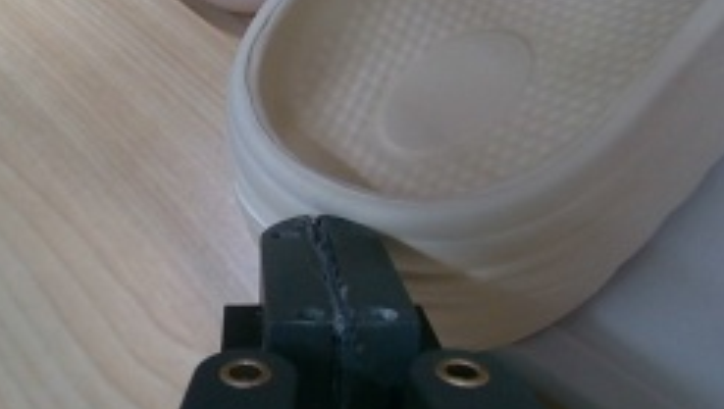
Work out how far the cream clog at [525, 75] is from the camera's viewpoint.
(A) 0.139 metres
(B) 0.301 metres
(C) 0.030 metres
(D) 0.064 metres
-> A
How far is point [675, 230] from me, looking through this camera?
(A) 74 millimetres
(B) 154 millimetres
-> B
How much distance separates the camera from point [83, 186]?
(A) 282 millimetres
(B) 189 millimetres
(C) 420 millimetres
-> B
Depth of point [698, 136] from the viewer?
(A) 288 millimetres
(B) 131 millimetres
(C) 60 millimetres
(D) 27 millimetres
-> B
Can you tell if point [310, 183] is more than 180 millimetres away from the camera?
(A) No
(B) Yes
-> A
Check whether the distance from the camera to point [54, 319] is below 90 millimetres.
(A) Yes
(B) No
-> B
